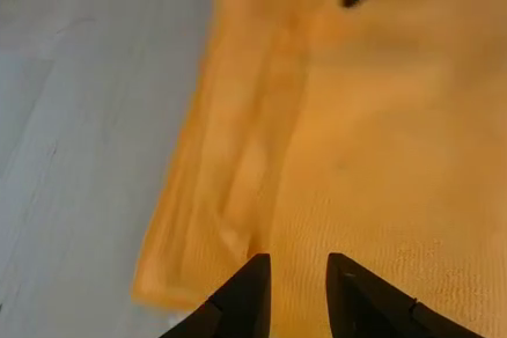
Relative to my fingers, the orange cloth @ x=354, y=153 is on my right.
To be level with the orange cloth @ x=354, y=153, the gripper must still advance 3.3 inches.
